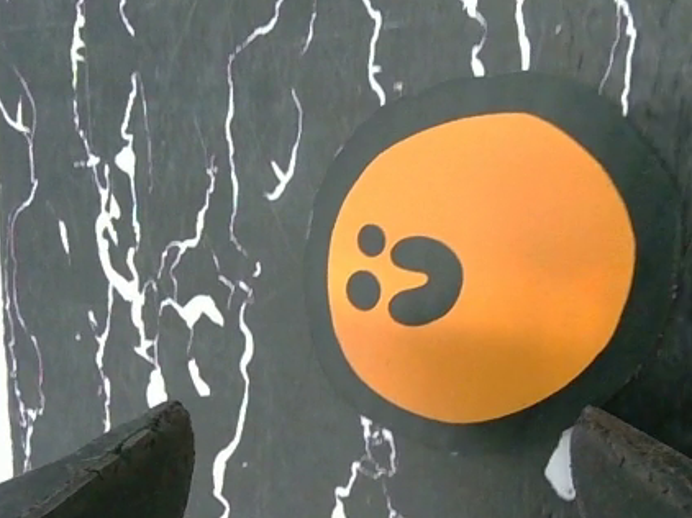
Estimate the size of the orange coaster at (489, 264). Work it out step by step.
Actual size ≈ 8.1 cm
Opposite edges: (485, 77), (499, 446)
Size in pixels = √((499 - 485)² + (446 - 77)²) = 369 px
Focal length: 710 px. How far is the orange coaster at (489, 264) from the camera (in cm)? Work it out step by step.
Distance from the camera = focal length · actual size / size in pixels = 710 · 8.1 / 369 = 15.6 cm
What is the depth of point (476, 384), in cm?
16.3
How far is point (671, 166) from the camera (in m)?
0.13
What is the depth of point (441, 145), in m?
0.16
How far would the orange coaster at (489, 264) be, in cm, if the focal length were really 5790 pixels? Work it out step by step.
Distance from the camera = focal length · actual size / size in pixels = 5790 · 8.1 / 369 = 127.1 cm
